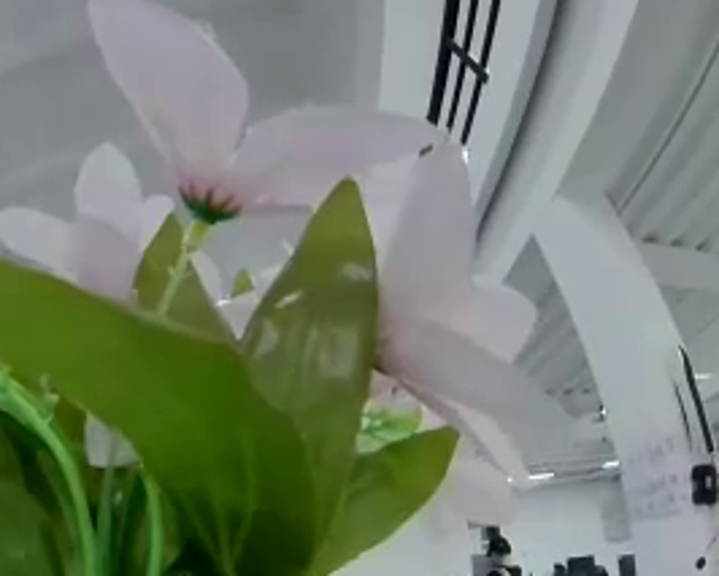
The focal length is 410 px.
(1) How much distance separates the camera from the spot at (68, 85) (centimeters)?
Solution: Roughly 368.6cm from the viewpoint.
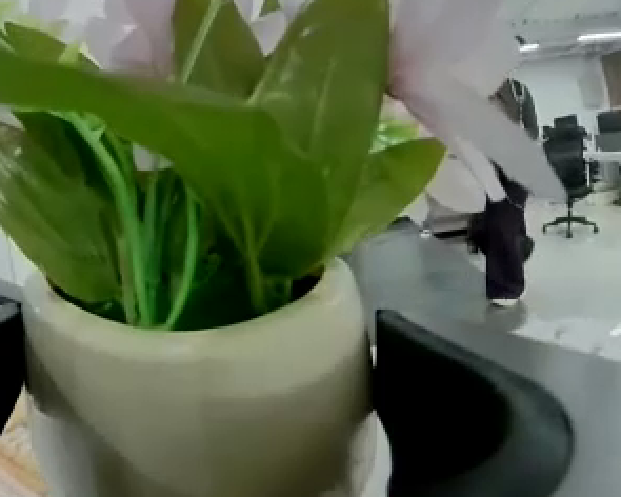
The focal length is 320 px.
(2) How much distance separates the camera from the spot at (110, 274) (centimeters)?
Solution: Roughly 9.2cm from the viewpoint.
